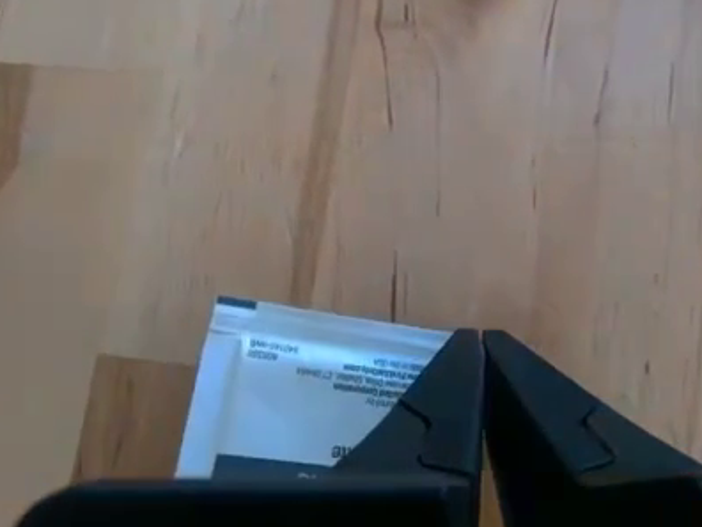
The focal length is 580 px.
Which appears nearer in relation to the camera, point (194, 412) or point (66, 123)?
point (194, 412)

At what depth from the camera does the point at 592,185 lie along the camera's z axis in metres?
0.112

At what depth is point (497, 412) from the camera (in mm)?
84

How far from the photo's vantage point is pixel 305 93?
126 mm

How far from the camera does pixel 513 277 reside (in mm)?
113

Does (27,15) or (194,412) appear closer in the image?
(194,412)

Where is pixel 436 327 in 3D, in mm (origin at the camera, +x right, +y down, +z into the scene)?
(17, 13, 114)

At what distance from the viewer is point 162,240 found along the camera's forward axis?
12.8cm

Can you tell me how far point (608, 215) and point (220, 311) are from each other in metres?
0.079

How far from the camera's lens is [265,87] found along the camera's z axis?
0.128 meters

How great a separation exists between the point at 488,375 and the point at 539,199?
4.5cm

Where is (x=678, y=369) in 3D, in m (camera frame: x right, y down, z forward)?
(0.062, 0.020, 0.103)

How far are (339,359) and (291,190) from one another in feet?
0.123

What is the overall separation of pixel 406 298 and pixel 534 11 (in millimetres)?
67

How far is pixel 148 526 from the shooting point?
0.125 feet

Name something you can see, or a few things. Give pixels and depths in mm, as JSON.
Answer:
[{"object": "white packet", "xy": [305, 398], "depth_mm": 110}]

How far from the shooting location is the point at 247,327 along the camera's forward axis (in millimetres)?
114

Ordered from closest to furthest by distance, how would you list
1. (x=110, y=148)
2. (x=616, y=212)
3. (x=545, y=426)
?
(x=545, y=426) → (x=616, y=212) → (x=110, y=148)
